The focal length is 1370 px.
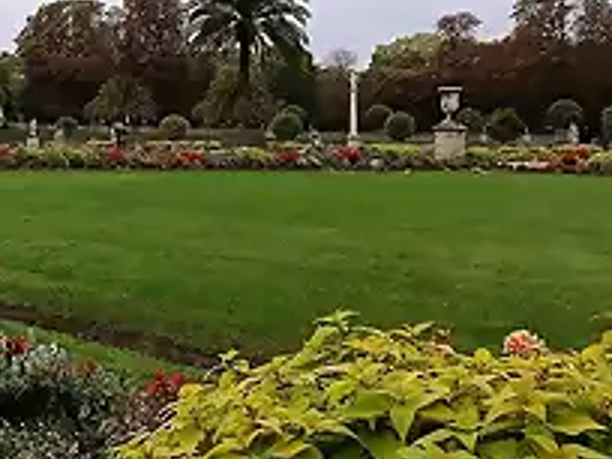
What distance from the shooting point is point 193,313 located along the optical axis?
953cm

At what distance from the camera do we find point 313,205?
1941 cm

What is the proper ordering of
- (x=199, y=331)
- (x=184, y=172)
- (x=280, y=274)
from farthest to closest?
(x=184, y=172), (x=280, y=274), (x=199, y=331)

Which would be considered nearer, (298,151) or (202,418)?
(202,418)

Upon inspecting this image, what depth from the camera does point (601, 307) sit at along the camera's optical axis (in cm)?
1047

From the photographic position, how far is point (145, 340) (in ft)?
28.6

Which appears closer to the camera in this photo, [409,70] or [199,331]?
[199,331]

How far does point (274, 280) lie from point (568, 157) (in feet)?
79.3

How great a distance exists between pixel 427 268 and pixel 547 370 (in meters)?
9.77

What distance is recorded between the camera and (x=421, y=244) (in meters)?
14.3

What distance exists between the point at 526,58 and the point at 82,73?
69.8ft

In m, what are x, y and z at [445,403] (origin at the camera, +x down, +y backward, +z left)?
(0.29, -2.37, -0.23)

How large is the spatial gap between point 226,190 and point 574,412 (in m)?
20.5

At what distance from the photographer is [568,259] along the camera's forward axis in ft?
43.9

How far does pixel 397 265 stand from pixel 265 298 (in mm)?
2453

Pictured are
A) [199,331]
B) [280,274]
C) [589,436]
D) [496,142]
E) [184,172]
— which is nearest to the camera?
[589,436]

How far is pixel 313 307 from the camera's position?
32.3 ft

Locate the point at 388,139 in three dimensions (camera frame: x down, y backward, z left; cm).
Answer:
(-327, -5021, -293)

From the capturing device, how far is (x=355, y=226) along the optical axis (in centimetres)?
1611

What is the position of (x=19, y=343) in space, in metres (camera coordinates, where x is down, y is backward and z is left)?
(0.52, -6.10, 1.29)

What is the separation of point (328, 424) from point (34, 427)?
11.9 feet

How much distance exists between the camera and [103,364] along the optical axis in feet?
24.7

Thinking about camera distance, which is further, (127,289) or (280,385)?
(127,289)
